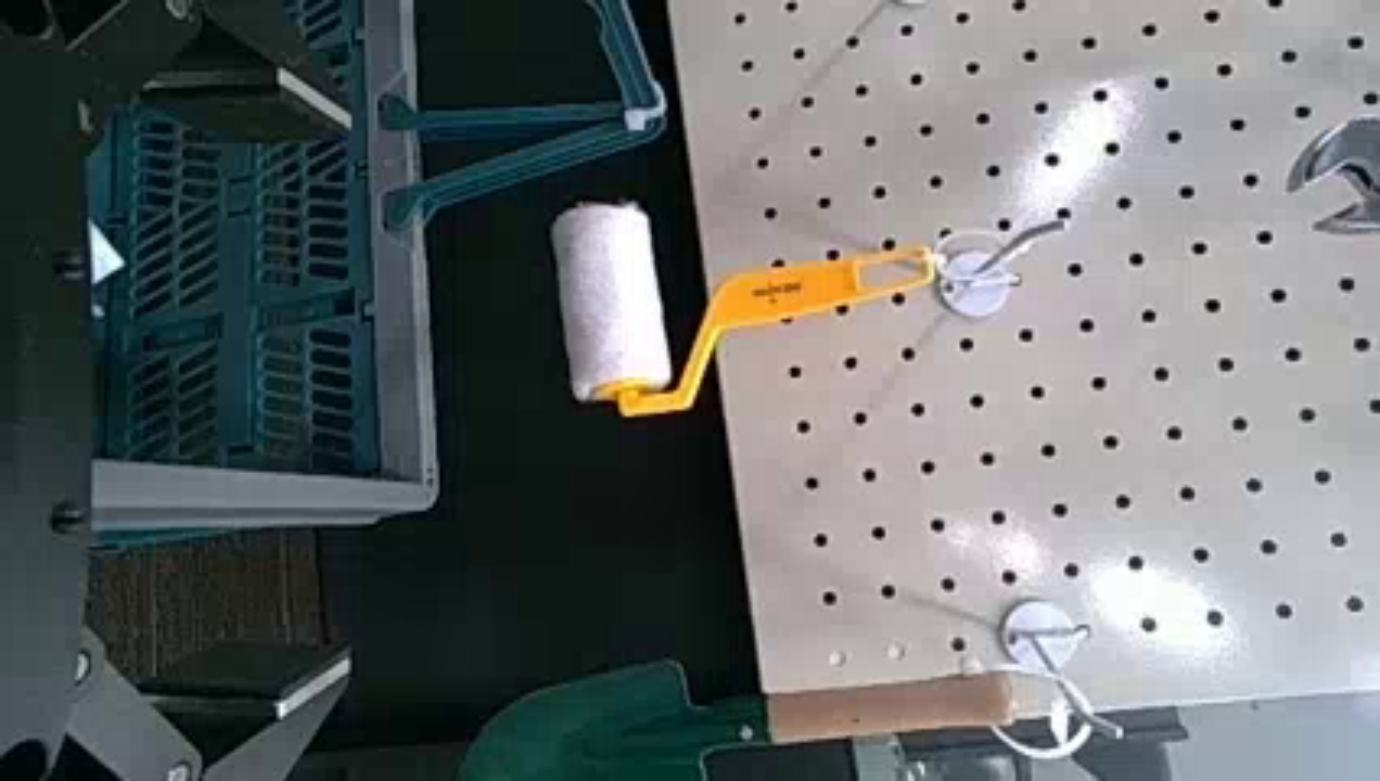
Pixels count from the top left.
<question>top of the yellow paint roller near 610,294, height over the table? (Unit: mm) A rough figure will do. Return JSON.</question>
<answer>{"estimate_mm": 113}</answer>
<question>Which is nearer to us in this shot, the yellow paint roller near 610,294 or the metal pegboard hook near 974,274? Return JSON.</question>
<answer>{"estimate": "yellow paint roller"}</answer>
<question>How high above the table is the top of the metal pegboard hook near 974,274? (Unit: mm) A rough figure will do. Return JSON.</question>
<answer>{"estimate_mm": 77}</answer>
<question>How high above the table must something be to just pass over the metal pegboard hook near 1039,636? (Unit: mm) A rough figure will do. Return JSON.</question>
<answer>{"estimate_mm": 25}</answer>
